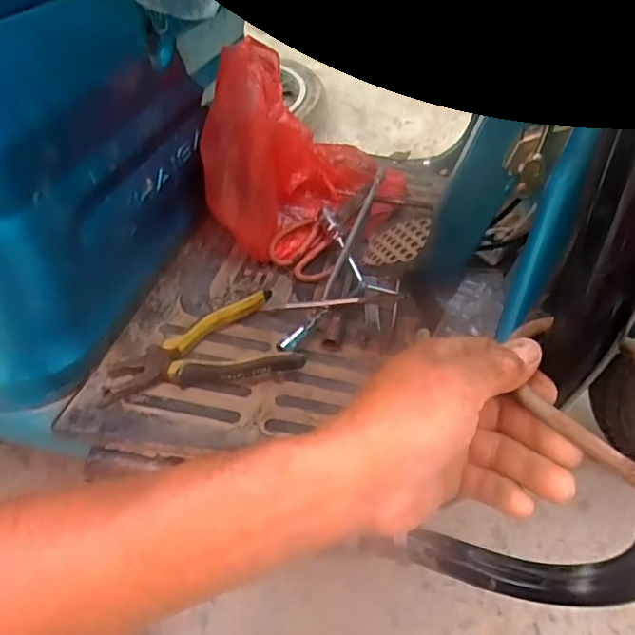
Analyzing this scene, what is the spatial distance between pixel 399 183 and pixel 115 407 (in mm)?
518

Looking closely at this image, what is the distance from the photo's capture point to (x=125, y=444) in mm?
506

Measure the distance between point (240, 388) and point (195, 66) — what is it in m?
0.422

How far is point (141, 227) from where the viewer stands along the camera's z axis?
1.957 ft

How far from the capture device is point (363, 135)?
1428 mm

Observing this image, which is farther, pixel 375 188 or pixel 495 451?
pixel 375 188

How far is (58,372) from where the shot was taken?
0.515m

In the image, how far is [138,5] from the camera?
531 mm

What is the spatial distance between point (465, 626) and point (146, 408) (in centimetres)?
45.8

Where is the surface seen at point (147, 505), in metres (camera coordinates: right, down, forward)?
(-0.077, 0.086, 0.249)

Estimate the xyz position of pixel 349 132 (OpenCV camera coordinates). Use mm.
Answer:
(84, -487, 1440)

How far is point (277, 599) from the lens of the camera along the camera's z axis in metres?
0.674

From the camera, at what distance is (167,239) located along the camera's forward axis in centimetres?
66.5

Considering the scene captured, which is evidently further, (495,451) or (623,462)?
(495,451)

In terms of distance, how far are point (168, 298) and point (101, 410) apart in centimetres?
16.4

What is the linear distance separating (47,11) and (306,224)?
14.91 inches

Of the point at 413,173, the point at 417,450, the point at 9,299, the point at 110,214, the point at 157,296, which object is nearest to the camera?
the point at 417,450

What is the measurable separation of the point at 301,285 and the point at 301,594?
0.383 meters

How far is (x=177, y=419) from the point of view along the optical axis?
524mm

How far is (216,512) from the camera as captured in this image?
0.810ft

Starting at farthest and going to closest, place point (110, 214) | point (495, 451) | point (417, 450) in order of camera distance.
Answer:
point (110, 214) > point (495, 451) > point (417, 450)

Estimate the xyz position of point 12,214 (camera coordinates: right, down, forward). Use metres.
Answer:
(-0.241, -0.082, 0.432)

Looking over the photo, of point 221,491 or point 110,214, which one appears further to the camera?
point 110,214
